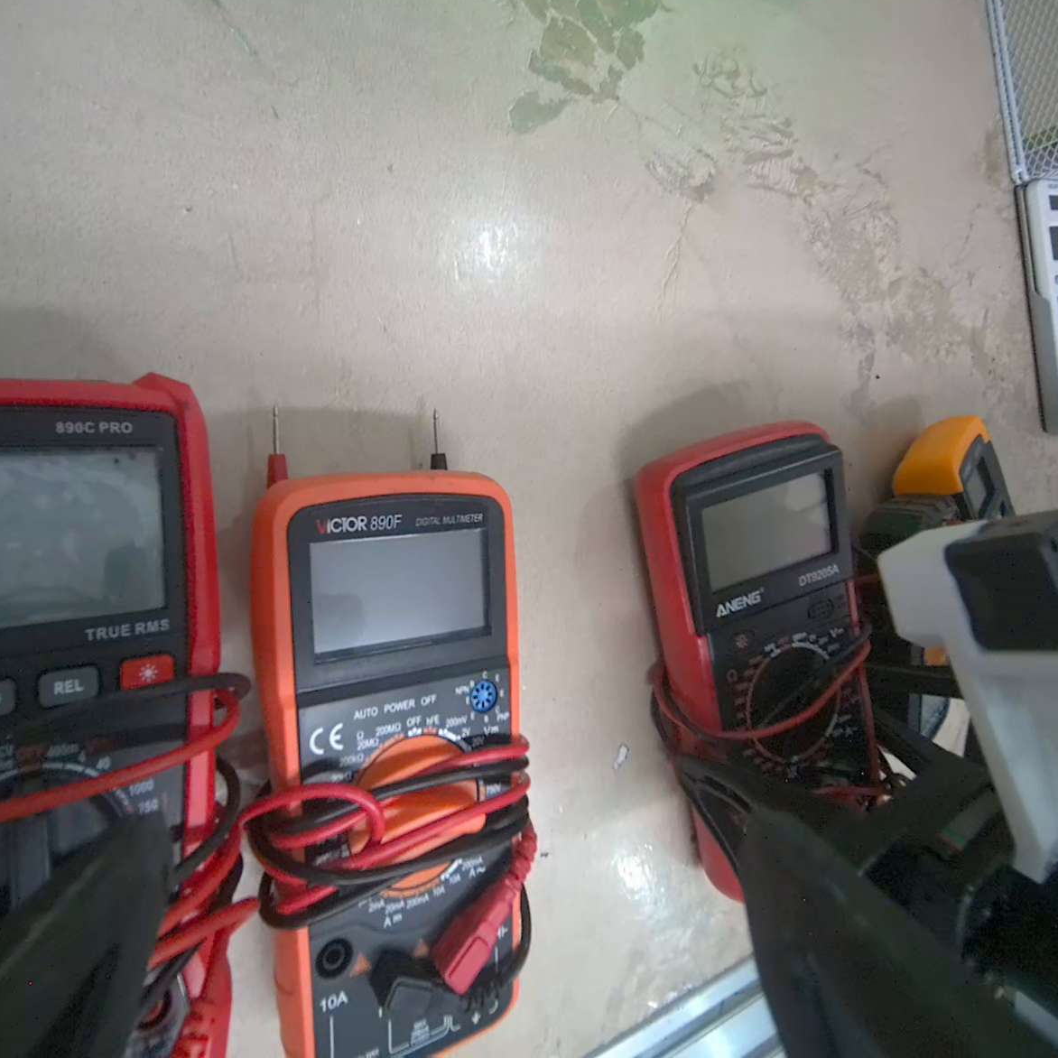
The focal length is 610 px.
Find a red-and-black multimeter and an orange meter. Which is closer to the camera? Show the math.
Red-and-black multimeter: pixel (743, 503), depth ≈ 25.5 cm
Orange meter: pixel (382, 555), depth ≈ 17.4 cm
Depths: 17.4 < 25.5
Closer: orange meter
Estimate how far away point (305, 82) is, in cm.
21.2
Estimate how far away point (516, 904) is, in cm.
19.7
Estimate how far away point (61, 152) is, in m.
0.180
